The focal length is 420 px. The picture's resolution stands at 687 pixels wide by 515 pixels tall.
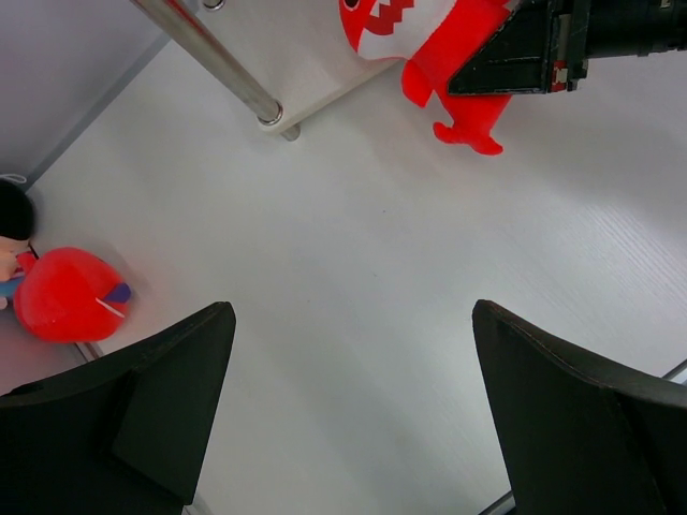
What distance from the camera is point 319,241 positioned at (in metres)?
0.51

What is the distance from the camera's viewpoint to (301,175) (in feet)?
1.70

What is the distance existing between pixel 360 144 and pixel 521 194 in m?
0.19

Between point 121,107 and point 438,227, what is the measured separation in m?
0.47

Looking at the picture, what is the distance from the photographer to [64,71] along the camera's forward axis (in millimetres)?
537

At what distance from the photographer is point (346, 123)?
1.671ft

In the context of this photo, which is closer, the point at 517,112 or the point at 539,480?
the point at 539,480

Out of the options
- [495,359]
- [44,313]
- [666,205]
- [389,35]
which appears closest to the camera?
[495,359]

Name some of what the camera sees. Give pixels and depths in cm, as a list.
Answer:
- red plush [69,292]: 46.9 cm

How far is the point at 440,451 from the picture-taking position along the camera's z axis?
46.4 cm

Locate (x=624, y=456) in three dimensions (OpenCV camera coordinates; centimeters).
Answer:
(4.3, 3.1, 6.5)

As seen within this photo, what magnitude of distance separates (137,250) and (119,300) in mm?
91

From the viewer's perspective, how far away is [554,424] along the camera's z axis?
0.288ft

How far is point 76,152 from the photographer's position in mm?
591

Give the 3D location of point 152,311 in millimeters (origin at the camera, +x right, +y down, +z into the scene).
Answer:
(-259, 71, 552)

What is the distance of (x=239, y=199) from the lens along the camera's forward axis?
534 millimetres

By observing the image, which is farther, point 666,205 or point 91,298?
point 91,298

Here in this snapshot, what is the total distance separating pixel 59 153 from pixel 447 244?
56.0 cm
